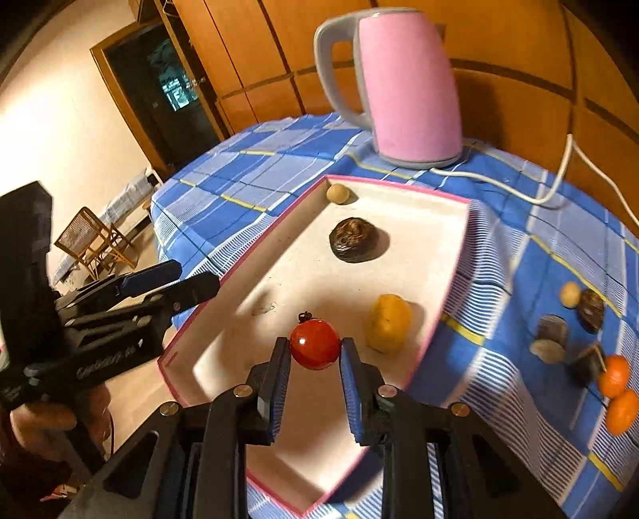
Give an estimate of the distance between the yellow fruit @ 388,322 and the dark wrinkled fruit @ 354,240. Round it. Don't use digits. four inches
4 inches of clearance, enough for the dark wrinkled fruit @ 354,240? yep
Which is closest to the camera between the small tan ball and the small red tomato? the small red tomato
Estimate the true distance between the pink-rimmed tray @ 426,266 and the small tan ball @ 338,193. Round it. Don't use digits. six inches
What's the distance from my viewpoint to the pink kettle? Round it. Don't use digits. nine inches
